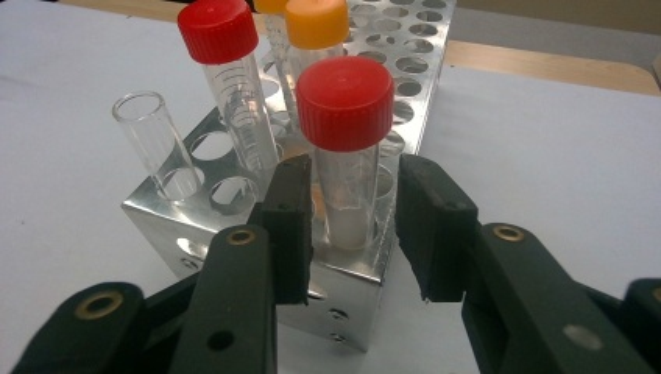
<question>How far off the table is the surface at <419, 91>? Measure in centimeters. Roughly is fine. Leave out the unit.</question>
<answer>7</answer>
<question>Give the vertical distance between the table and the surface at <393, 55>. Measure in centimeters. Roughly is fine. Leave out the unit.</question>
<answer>8</answer>
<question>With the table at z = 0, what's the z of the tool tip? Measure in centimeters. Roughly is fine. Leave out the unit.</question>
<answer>8</answer>
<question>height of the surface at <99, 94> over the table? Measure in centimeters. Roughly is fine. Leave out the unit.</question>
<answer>0</answer>
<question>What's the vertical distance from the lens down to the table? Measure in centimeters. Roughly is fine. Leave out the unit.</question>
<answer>17</answer>
